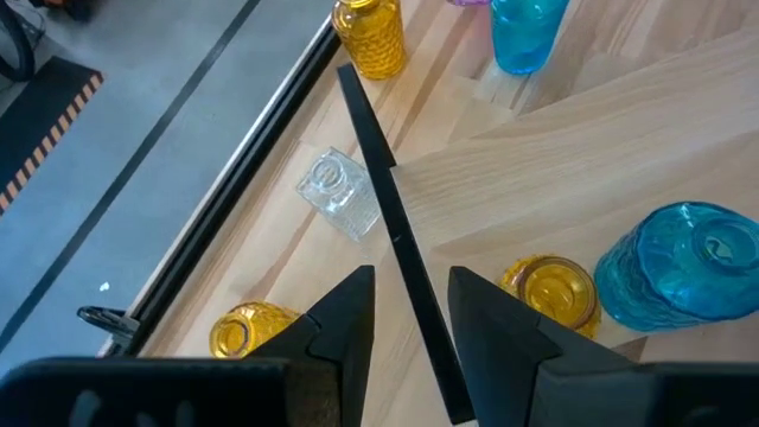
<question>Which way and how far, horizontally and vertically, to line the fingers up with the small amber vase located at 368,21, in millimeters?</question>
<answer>Adjust 25 millimeters to the left and 107 millimeters up.</answer>
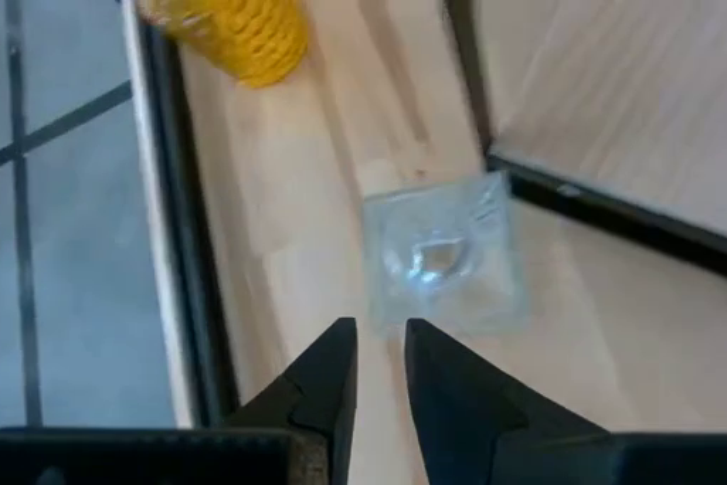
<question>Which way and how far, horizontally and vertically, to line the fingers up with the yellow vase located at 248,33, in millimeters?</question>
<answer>Adjust 61 millimeters to the left and 85 millimeters up.</answer>
